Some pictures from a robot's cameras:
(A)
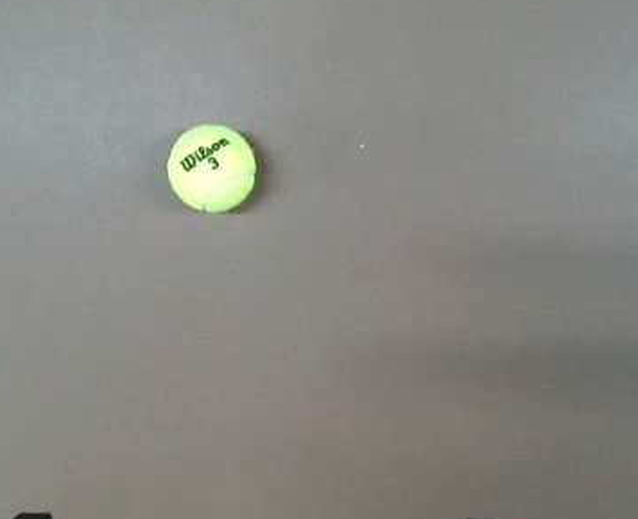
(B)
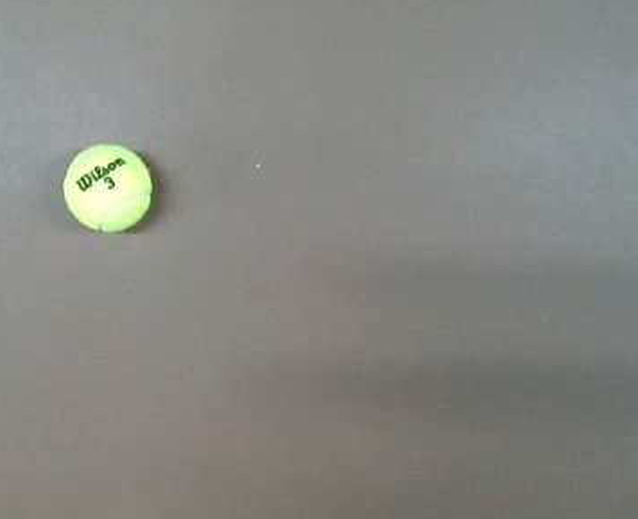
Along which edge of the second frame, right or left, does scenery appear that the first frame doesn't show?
right

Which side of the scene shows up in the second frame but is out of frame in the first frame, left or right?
right

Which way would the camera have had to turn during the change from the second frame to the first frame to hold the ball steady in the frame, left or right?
right

